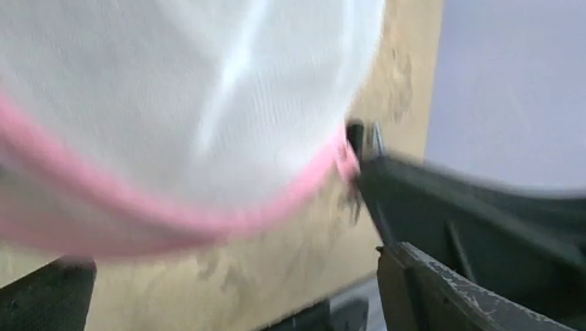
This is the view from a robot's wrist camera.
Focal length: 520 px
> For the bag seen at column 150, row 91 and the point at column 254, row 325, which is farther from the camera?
the point at column 254, row 325
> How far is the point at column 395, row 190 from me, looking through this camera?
17.7 cm
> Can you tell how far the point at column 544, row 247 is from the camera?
18.1 cm
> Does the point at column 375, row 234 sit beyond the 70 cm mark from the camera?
no
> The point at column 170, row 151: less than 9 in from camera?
yes
